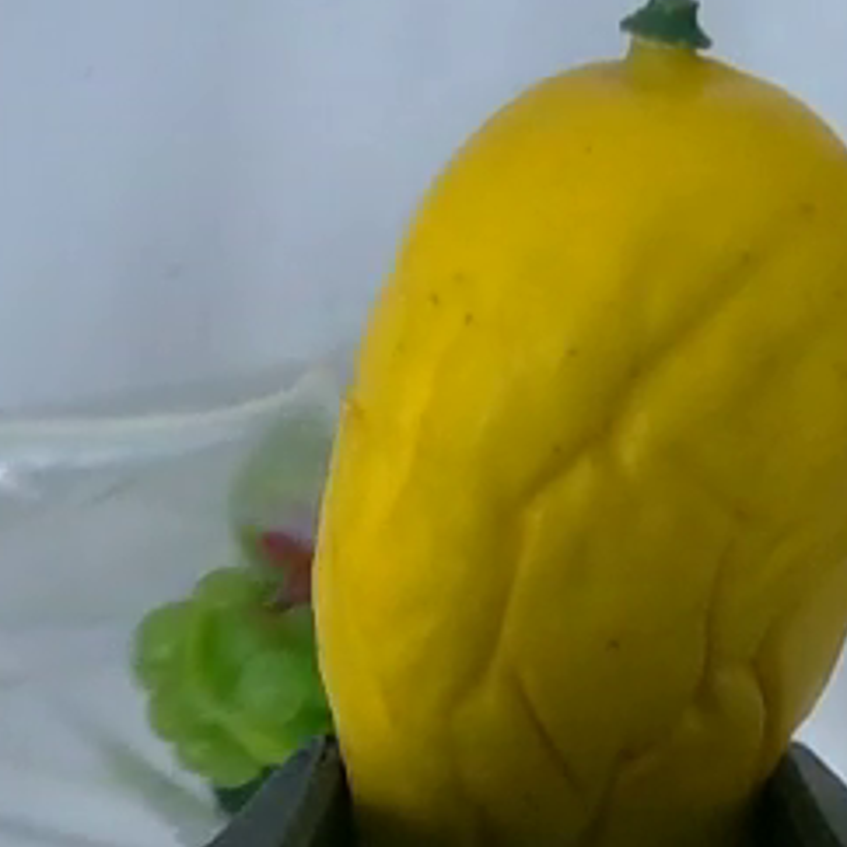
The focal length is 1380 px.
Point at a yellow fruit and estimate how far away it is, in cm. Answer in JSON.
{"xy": [621, 425], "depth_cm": 10.4}
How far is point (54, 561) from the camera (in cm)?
56.4
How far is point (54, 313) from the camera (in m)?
0.574
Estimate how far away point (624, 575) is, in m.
0.109
